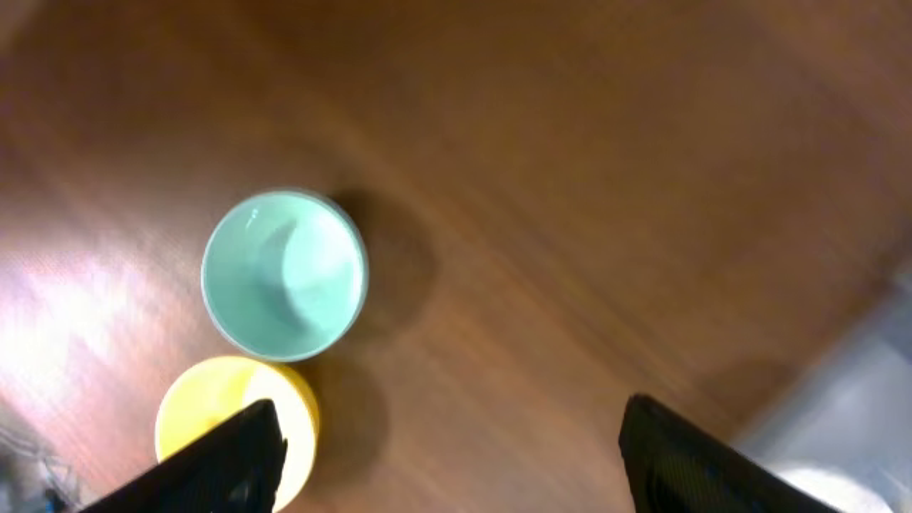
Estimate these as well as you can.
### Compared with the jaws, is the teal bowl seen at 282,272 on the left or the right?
Hmm, left.

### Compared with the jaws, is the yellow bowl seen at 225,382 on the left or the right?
Hmm, left.

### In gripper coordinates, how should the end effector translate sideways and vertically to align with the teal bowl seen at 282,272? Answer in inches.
The gripper should go 5.7 in left and 4.2 in down.

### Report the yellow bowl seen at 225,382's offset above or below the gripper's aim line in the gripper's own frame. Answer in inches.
It's 7.2 in down in the gripper's frame.

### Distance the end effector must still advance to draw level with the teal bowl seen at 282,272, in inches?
10.4 in or so.

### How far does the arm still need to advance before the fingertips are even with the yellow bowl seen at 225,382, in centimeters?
Roughly 21.9 cm.

